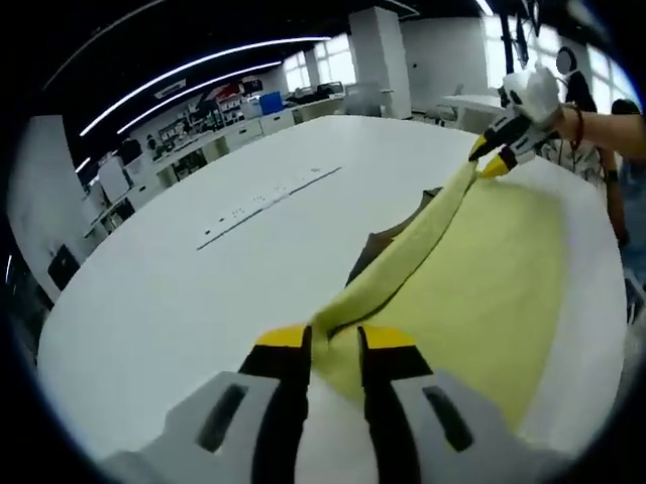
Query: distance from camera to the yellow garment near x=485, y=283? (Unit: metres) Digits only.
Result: 0.153
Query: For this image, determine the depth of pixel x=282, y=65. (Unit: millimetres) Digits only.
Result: 5335
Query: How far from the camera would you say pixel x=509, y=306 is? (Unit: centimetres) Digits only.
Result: 13.1
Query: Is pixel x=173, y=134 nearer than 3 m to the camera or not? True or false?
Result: false
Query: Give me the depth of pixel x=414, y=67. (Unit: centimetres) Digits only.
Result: 353.0
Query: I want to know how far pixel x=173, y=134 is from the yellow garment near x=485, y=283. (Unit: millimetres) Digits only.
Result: 6528
